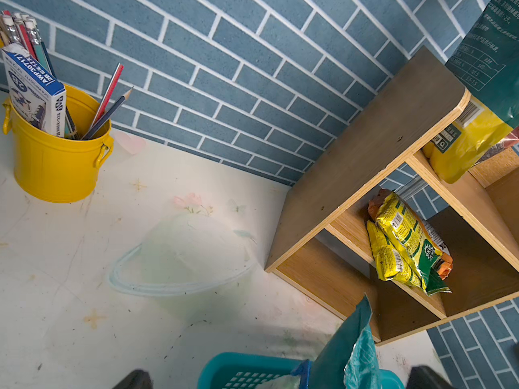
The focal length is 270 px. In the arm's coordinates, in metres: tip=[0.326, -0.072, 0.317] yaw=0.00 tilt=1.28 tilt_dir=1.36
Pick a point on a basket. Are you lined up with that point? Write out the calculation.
Basket: at (231, 374)
Where the gripper would land if lowered straight down: below the picture
Offset right in the picture ≈ 0.090 m
Offset up in the picture ≈ 0.058 m
Picture right, in the arm's axes = (cos(yaw), sin(yaw)) = (cos(0.00), sin(0.00)) = (1.000, 0.000)
Picture up, in the arm's axes = (-sin(yaw), cos(yaw)) = (0.000, 1.000)
Move = offset right × picture right + offset up × picture up = 0.090 × (1.000, 0.000) + 0.058 × (0.000, 1.000) = (0.090, 0.058) m
Goal = tip + move = (0.326, -0.072) + (0.090, 0.058) = (0.416, -0.014) m
Distance to move = √(0.090² + 0.058²) = 0.107 m
Lined up (within 0.02 m)? 0.107 ≥ 0.02, so no
